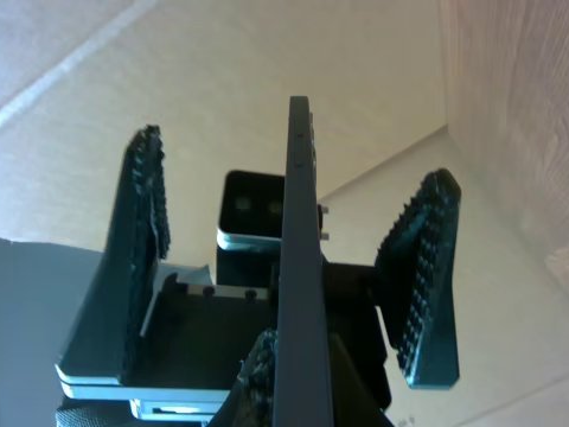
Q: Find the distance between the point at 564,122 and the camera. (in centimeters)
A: 42.0
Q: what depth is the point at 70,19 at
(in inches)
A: 15.5
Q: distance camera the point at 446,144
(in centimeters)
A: 100.0
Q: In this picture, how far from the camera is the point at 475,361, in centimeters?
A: 87.7
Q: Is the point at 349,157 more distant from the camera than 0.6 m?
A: yes
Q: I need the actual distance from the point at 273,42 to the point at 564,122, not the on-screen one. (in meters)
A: 0.372
